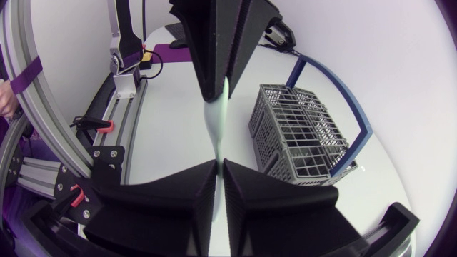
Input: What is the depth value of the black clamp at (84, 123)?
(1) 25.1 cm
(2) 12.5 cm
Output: (1) 25.1 cm
